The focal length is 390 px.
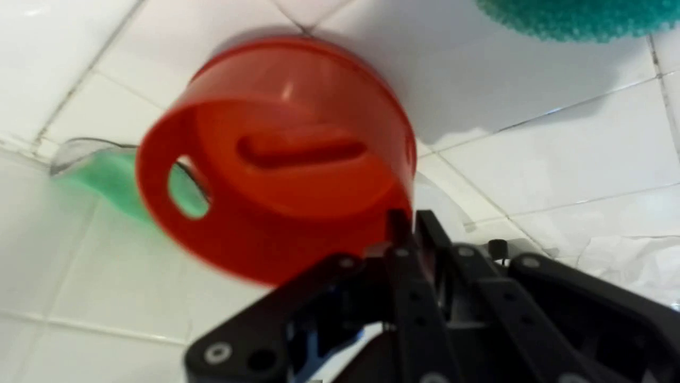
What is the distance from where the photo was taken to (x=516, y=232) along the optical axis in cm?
31.8

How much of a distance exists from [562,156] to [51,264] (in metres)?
0.36

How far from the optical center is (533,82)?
178 mm

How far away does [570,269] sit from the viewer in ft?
0.38

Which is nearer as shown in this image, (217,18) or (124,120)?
(217,18)

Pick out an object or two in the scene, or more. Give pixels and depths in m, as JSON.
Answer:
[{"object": "lid", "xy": [298, 160], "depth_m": 0.230}]

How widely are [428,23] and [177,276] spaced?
320mm

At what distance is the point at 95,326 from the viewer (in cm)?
30.8

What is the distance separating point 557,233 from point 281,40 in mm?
258

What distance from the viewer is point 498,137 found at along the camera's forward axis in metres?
0.21

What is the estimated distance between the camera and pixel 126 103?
0.25 meters

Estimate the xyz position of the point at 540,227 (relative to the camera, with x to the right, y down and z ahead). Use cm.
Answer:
(15.5, 2.7, 30.3)

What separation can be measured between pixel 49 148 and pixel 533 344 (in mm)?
352

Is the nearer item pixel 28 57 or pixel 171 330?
pixel 28 57

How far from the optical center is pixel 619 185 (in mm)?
240

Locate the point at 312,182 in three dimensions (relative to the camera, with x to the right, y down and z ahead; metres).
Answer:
(-0.018, -0.006, 0.240)

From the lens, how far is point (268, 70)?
164mm

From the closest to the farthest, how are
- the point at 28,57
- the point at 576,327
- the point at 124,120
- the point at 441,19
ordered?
1. the point at 576,327
2. the point at 441,19
3. the point at 28,57
4. the point at 124,120
